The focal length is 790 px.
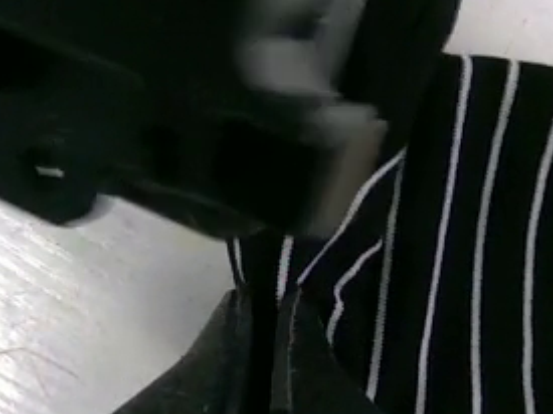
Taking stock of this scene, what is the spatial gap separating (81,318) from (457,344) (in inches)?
3.01

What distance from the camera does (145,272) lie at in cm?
16.0

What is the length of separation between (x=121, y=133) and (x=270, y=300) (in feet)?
0.301

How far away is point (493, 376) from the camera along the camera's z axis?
0.532 feet

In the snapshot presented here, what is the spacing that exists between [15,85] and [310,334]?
68mm

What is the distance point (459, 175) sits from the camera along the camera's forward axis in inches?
6.44

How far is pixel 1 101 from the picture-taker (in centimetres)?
6.4

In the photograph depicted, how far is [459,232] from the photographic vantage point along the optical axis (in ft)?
0.535

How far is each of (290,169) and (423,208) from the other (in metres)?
0.109

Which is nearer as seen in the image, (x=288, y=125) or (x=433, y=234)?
(x=288, y=125)

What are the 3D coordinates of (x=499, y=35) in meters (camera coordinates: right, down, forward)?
(0.048, -0.037, 0.170)

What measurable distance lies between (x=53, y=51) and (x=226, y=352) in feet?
0.200

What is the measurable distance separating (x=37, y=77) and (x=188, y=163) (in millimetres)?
14

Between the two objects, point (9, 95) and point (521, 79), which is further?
point (521, 79)

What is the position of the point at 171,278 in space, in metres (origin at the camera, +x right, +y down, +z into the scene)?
(-0.021, 0.014, 0.160)

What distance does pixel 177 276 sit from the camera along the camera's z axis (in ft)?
0.526

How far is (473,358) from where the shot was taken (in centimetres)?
16.2

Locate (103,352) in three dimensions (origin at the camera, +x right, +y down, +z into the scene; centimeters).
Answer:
(-3.4, 2.9, 15.8)

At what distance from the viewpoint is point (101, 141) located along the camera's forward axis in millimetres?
61

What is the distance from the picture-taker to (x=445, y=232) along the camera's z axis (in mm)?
163
